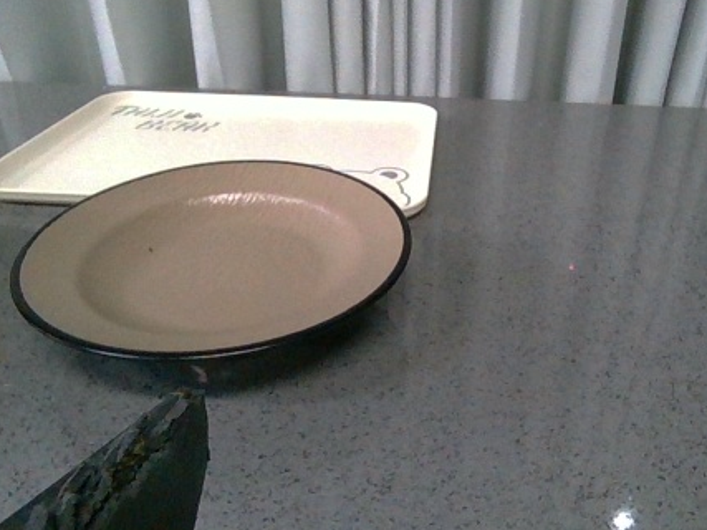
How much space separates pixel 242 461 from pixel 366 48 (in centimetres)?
58.8

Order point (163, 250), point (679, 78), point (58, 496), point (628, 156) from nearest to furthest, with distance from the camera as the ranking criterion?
point (58, 496), point (163, 250), point (628, 156), point (679, 78)

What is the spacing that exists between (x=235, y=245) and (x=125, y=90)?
461 mm

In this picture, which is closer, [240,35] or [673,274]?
[673,274]

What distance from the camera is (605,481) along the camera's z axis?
291 mm

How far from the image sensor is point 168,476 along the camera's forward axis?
0.285 ft

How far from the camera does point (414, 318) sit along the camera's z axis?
40.5cm

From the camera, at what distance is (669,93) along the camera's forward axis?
77.8 centimetres

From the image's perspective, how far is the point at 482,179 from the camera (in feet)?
1.922

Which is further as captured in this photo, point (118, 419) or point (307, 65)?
point (307, 65)

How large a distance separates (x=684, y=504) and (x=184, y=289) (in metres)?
0.289

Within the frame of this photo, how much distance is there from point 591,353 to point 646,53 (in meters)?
0.531

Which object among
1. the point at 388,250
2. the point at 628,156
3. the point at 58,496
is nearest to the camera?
the point at 58,496

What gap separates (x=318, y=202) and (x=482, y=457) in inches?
8.65

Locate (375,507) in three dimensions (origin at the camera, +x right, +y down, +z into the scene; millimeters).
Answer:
(10, 104, 284)

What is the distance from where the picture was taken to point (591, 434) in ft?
1.037

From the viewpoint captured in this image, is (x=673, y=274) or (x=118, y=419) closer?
(x=118, y=419)

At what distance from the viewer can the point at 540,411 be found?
0.331 m

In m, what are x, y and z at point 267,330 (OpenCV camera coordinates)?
(-0.043, 0.033, 0.341)

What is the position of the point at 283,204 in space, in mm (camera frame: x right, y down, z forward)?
(-48, -42, 467)

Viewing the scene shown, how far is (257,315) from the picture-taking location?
37.8 centimetres

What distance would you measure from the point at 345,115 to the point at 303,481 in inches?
19.50

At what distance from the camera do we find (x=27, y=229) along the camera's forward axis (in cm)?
52.0
